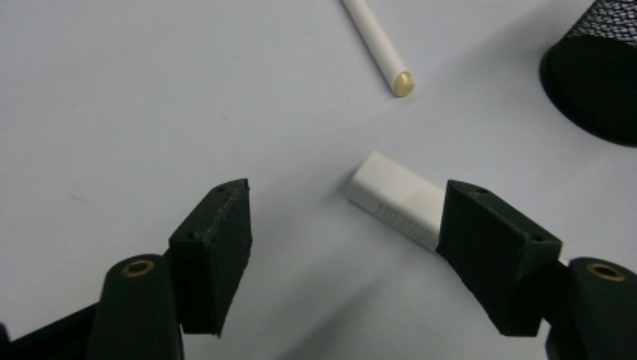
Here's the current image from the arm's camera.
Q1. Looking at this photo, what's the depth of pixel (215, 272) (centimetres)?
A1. Roughly 7.0 centimetres from the viewpoint.

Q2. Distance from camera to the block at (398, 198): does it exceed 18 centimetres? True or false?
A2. false

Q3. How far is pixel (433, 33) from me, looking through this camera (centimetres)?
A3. The depth is 20.9 centimetres.

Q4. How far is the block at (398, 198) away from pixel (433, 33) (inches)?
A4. My estimate is 5.3 inches.

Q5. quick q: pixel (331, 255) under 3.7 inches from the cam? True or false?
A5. false

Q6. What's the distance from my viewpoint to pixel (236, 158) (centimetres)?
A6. It's 15.8 centimetres away.

